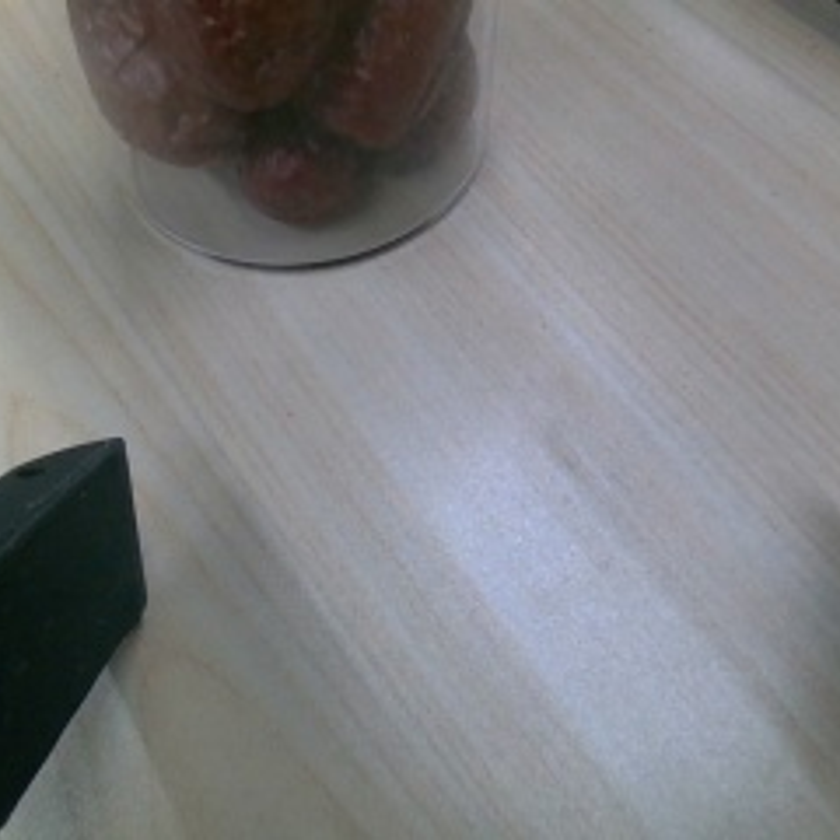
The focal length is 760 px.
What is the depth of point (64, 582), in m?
0.069
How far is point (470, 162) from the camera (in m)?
0.124
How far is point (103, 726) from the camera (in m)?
0.090
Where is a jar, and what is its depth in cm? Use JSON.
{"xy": [295, 110], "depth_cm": 9.9}
